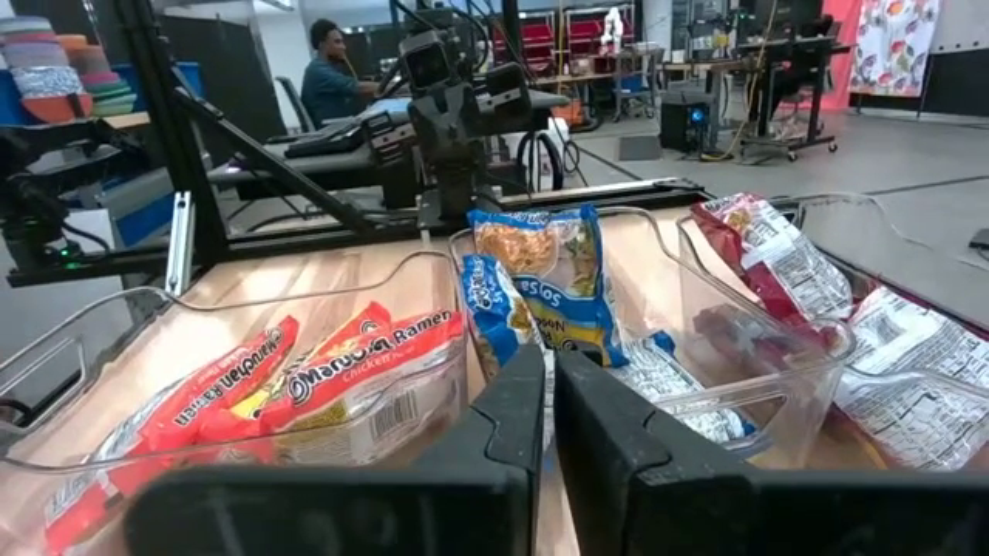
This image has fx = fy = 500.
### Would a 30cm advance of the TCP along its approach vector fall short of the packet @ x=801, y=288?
No

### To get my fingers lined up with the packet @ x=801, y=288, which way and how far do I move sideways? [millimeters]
The lateral move that lines the hand up with the packet @ x=801, y=288 is 161mm right.

